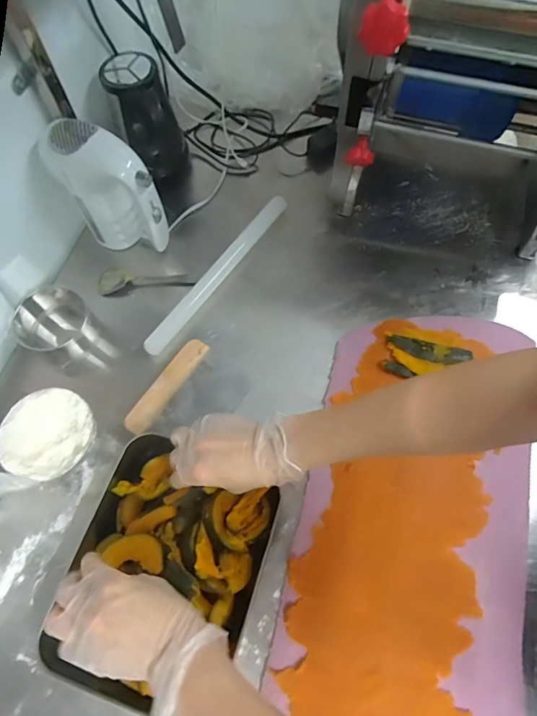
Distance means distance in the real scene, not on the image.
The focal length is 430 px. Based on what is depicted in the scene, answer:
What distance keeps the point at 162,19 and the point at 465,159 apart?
53.3 cm

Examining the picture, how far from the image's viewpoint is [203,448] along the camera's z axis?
41.6 centimetres

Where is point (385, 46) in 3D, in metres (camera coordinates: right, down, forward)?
(0.114, -0.303, 0.418)

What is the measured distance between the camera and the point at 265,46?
2.301 feet

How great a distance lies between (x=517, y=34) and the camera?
43.1 cm

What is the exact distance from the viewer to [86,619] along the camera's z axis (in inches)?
13.54

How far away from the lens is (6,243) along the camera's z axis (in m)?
0.760

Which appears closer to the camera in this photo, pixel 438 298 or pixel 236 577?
pixel 236 577

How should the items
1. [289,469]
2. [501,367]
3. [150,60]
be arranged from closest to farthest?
[501,367] < [289,469] < [150,60]

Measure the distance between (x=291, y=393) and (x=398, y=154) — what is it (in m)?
0.530

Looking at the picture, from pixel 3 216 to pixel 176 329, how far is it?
0.399 m

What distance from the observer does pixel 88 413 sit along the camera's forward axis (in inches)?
20.52

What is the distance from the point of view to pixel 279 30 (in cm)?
71.3

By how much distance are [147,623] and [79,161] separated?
50.7cm

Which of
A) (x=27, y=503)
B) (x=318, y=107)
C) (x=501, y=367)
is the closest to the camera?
(x=501, y=367)

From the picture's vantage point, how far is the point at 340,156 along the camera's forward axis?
1.922 ft

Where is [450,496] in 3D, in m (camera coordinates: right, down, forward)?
(0.220, 0.168, 0.521)

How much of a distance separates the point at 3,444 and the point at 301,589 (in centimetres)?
38.4

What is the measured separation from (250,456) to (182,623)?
14.3 cm

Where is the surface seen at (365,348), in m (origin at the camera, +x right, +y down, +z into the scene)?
(0.136, -0.013, 0.601)

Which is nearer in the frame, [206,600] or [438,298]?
[206,600]

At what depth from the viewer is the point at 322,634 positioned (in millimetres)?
461

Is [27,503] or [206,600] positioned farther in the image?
[27,503]
